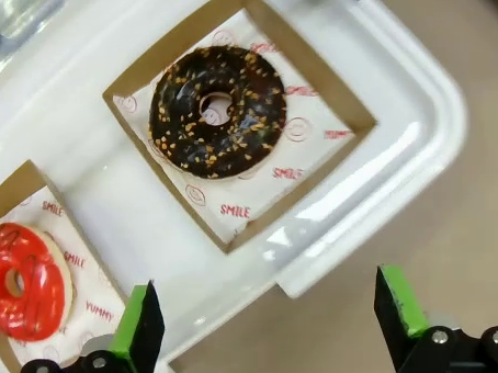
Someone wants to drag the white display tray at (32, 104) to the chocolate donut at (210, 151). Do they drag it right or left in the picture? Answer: right
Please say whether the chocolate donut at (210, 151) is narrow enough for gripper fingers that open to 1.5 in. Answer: no
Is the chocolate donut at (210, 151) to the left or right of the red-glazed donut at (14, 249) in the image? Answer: right
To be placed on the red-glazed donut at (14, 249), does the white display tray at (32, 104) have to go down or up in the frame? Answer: down
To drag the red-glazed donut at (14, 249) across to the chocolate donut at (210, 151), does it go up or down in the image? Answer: up
